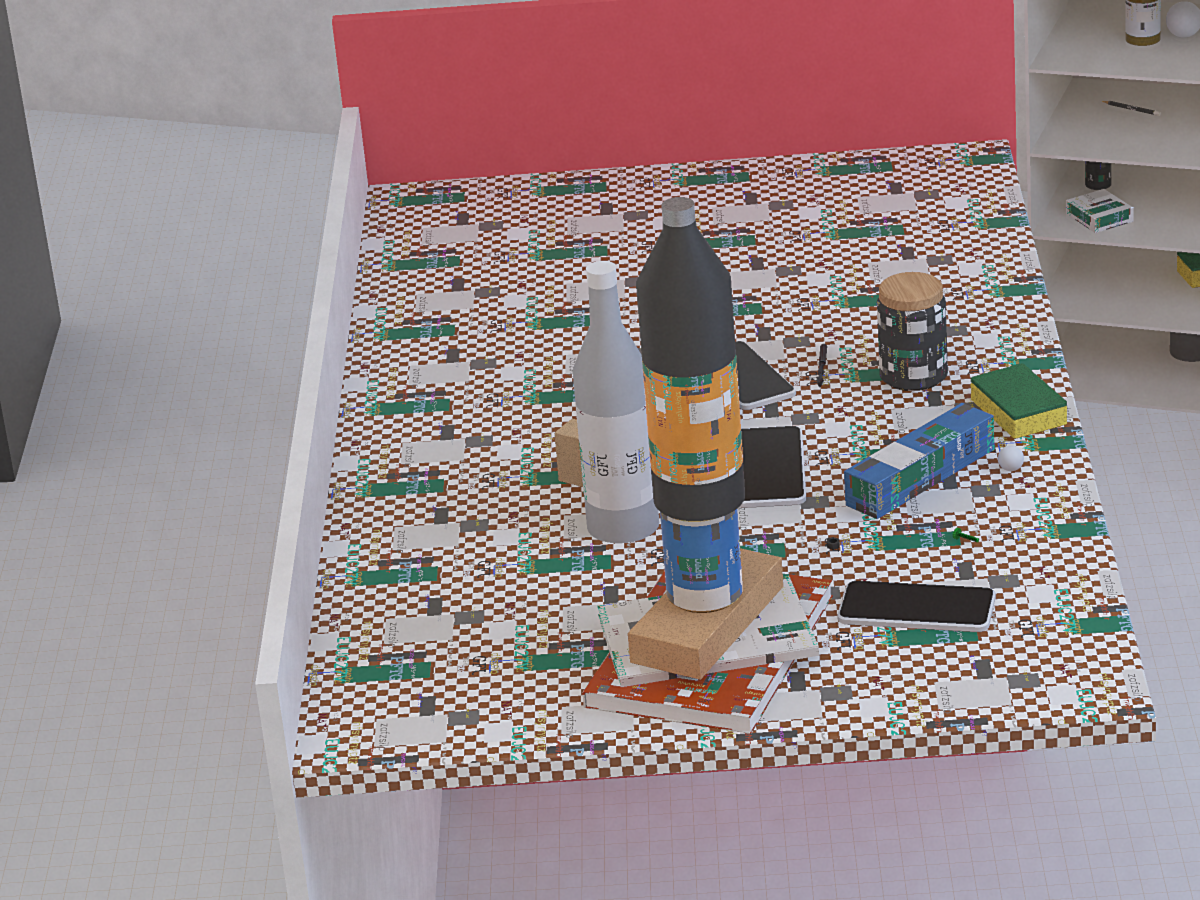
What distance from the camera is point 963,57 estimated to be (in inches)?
167.76

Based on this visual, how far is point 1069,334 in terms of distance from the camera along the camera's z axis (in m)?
5.822

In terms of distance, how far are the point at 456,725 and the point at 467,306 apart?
874mm

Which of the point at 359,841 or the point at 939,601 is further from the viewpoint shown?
the point at 359,841

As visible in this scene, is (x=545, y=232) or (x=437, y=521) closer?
(x=437, y=521)

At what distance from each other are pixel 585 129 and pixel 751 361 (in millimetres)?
588

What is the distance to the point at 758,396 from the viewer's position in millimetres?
3771

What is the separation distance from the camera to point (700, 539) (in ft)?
10.645

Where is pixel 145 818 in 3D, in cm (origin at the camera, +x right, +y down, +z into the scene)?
(-64.0, 51.9, 480.8)

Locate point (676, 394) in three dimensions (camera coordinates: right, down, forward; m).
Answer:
(0.071, -0.051, 3.161)

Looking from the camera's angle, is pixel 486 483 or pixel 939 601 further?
pixel 486 483

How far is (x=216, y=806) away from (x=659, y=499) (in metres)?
1.751

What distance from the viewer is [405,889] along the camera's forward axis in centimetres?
420.7

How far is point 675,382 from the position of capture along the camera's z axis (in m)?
3.155

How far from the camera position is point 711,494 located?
3214 mm

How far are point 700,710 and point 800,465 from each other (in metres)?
0.478

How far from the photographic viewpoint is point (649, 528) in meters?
3.545
